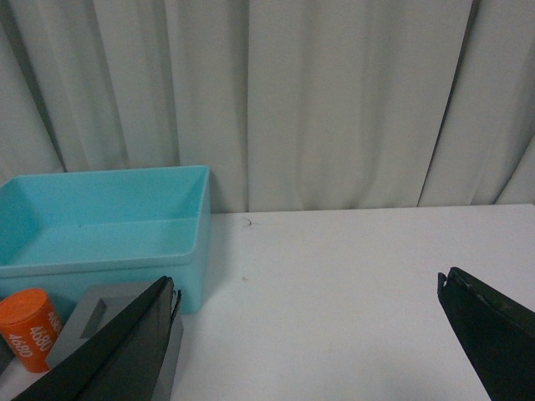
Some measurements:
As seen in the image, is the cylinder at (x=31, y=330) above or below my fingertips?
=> below
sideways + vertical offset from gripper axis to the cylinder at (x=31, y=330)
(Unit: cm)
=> 24.0 cm left and 19.9 cm down
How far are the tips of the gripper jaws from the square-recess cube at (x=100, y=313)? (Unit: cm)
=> 30.2 cm
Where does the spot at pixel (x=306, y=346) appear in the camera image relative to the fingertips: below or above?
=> below
